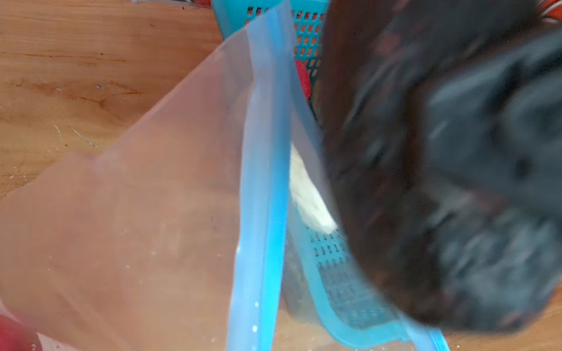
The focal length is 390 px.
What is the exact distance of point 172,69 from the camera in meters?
0.476

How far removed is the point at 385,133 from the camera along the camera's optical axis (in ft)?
0.246

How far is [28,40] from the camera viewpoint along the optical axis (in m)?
0.412

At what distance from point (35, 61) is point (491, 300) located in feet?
1.523

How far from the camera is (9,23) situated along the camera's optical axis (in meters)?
0.413

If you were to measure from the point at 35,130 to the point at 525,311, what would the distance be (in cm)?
41.2

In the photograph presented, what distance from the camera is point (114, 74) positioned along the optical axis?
0.437 m

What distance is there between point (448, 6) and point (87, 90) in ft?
1.363

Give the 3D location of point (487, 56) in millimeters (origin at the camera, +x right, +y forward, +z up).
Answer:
(34, 71, 18)

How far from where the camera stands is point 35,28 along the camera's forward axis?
42.4 centimetres

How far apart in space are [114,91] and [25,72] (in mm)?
89

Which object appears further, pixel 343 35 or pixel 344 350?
pixel 344 350

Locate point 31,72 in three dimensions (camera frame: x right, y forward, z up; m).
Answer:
(-0.260, 0.395, 0.100)

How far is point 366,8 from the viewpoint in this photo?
0.080 metres

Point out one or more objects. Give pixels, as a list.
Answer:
- zipper [256,242]

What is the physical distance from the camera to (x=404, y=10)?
0.077 meters
